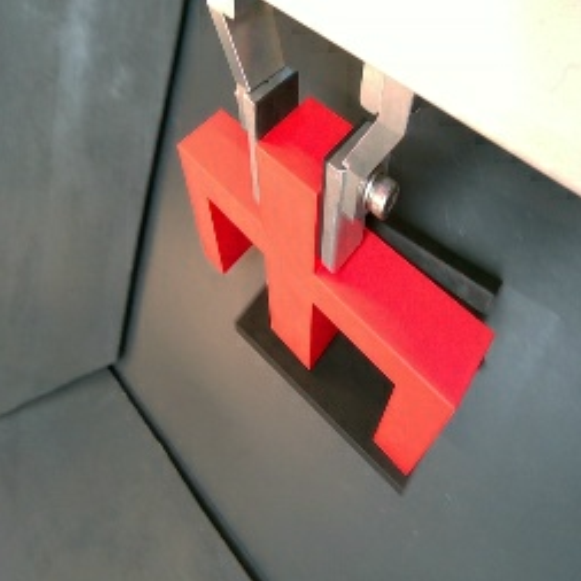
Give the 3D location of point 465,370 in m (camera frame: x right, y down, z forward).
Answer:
(0.062, 0.021, 0.126)

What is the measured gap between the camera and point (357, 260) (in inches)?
5.79

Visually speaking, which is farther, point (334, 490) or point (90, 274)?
point (90, 274)

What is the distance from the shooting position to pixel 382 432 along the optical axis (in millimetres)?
168

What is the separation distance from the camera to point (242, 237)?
0.747 feet

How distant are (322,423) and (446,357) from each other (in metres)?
0.13

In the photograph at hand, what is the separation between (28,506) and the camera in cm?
32.1

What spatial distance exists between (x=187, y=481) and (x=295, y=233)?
0.837ft

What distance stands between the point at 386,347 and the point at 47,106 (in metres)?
0.30

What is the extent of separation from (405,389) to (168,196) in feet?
0.81

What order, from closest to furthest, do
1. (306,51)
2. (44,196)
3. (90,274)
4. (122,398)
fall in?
(306,51), (44,196), (90,274), (122,398)

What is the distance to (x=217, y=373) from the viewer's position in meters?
0.29

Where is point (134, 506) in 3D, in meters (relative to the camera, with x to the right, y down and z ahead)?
(-0.138, 0.143, 0.312)

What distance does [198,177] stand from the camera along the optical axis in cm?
18.2

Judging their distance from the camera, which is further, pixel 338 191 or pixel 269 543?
pixel 269 543

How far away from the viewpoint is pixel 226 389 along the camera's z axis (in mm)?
288

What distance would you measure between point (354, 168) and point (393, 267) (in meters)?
0.05

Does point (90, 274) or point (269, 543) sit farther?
point (90, 274)

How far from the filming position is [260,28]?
122 millimetres

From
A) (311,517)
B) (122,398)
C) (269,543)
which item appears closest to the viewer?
(311,517)

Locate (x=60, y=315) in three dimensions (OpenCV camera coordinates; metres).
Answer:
(-0.219, 0.018, 0.335)

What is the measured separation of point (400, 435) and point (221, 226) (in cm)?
12.6

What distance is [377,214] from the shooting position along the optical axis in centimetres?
11.6
